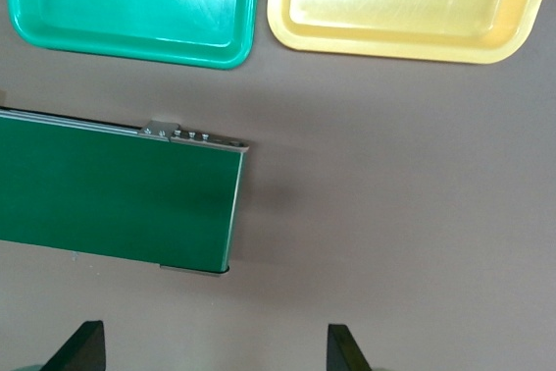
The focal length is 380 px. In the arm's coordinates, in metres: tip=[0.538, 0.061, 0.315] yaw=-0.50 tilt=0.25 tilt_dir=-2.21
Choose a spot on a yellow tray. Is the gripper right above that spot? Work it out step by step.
Yellow tray: at (439, 9)
Where the gripper would land: (240, 164)
Gap right in the image ≈ 0.208 m
Gap up in the image ≈ 0.153 m
Image right, in the arm's axes = (cos(yaw), sin(yaw)) = (cos(-0.50), sin(-0.50)) = (0.878, -0.479)
Image up, in the arm's axes = (-sin(yaw), cos(yaw)) = (0.479, 0.878)
Move = gap right * image right + gap up * image up = 0.208 * (0.878, -0.479) + 0.153 * (0.479, 0.878) = (0.256, 0.035) m
Goal = tip + move = (0.538, 0.061) + (0.256, 0.035) = (0.794, 0.096) m
Length of the move = sqrt(0.256^2 + 0.035^2) = 0.258 m
Lined up (within 0.02 m)? 0.258 >= 0.02, so no
